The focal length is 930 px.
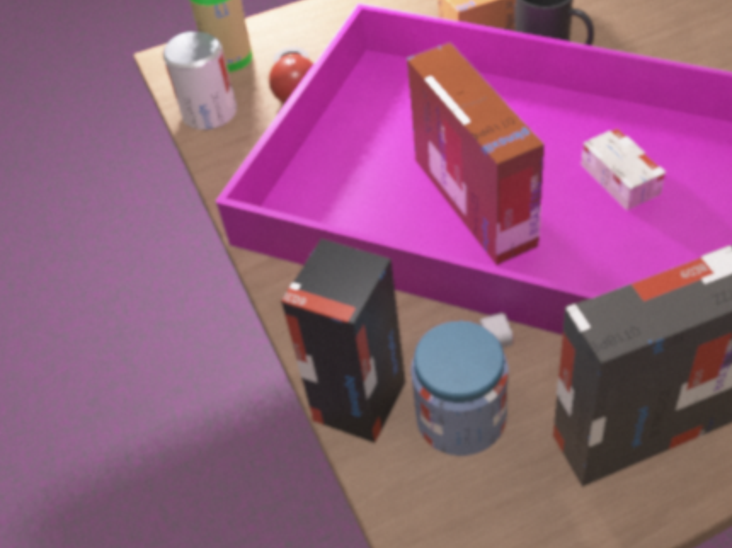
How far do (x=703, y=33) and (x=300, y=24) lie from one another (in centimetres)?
58.9

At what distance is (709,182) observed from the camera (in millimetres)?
1100

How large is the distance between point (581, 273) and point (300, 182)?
0.367 metres

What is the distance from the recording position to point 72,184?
2.112 meters

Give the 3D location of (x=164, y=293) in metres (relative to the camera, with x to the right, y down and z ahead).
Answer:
(-0.397, 0.038, 1.884)

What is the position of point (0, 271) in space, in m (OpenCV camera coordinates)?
(-0.741, -0.007, 1.965)

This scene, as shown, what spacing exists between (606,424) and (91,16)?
2138 mm

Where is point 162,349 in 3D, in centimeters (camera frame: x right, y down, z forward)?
(-38.0, 14.1, 179.7)

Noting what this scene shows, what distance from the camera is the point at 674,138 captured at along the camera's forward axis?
3.786 ft

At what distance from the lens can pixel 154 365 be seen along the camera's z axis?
177.6 cm

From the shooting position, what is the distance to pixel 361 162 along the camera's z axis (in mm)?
1180

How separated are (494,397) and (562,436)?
8.9cm

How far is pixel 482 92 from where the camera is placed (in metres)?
0.998

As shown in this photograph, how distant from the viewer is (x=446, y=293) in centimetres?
101.2

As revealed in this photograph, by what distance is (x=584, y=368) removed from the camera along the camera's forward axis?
0.758 meters

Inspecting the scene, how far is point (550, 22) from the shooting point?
1200mm
